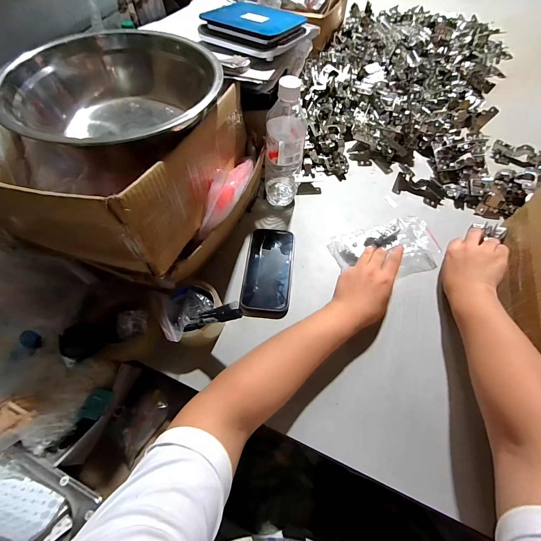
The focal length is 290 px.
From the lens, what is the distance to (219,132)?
1.295 ft

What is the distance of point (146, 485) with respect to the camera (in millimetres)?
235

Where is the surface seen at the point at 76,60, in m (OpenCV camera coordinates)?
(-0.236, -0.255, 0.351)

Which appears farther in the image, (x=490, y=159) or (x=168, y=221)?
(x=490, y=159)

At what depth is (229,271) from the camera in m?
0.524

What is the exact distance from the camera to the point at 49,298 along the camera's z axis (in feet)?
1.379

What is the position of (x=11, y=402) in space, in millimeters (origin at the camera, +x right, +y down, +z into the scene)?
(-354, 181, 395)

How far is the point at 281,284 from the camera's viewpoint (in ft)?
1.602

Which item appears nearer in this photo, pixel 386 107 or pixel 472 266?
pixel 472 266

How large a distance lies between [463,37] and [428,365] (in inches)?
37.98

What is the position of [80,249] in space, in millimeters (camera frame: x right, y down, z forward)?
(-258, -28, 391)

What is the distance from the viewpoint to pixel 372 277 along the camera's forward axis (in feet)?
1.386

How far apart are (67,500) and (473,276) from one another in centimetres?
63.2

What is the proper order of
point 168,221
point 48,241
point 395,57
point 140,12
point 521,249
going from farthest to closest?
point 395,57 > point 140,12 > point 521,249 > point 48,241 > point 168,221

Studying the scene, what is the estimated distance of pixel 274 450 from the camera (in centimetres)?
51.4

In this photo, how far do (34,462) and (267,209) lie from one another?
1.767 feet

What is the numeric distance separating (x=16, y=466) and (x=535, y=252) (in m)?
0.784

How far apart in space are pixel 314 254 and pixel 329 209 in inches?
4.50

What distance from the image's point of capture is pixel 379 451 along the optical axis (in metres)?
0.382

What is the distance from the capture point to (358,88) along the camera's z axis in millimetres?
676

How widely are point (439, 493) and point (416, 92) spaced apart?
811 mm

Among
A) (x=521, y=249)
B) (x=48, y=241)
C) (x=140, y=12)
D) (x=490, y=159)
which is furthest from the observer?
(x=490, y=159)

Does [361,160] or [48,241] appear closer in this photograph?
[48,241]
